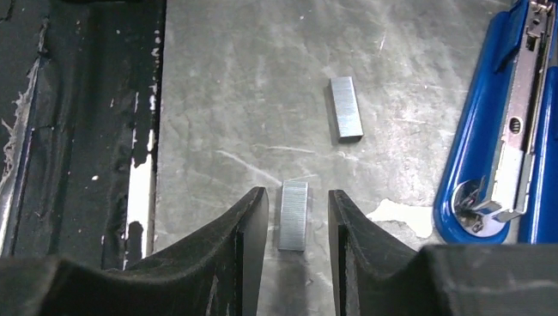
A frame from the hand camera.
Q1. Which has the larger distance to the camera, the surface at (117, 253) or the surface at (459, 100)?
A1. The surface at (459, 100) is further away.

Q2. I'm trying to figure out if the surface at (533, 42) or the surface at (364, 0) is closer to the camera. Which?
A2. The surface at (533, 42) is closer.

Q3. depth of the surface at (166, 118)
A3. Roughly 20.1 centimetres.

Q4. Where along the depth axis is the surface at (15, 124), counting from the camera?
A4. About 19.4 centimetres from the camera.

